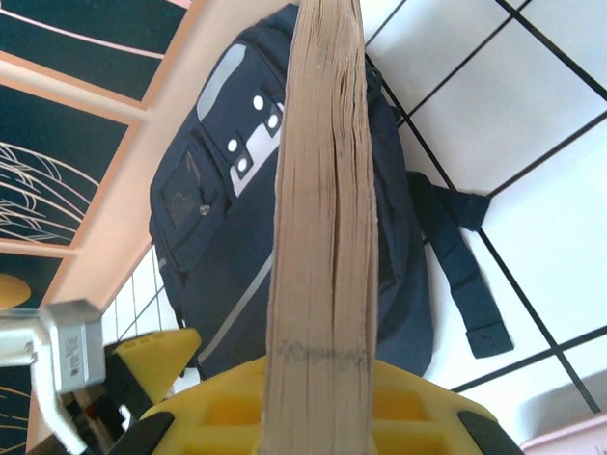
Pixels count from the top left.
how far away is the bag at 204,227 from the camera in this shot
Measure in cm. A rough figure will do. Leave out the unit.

44

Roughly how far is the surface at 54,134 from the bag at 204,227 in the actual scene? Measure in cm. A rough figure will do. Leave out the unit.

26

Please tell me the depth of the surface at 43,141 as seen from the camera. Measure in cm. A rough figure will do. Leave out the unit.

51

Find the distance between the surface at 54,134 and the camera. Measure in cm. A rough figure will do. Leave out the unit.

50

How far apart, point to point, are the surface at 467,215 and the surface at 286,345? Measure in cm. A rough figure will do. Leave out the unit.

24

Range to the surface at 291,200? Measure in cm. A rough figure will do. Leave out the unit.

6

